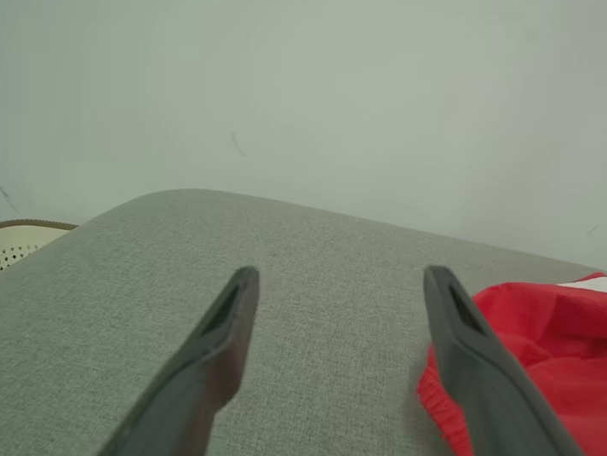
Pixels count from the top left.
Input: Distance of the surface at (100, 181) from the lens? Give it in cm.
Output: 71.3 cm.
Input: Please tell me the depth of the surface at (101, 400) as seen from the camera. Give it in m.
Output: 0.224 m.
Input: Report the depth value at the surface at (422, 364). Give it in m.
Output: 0.255 m.
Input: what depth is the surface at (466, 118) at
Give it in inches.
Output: 21.8 in.
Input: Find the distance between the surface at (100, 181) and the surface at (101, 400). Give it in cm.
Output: 56.6 cm.
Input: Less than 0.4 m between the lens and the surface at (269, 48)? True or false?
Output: False.
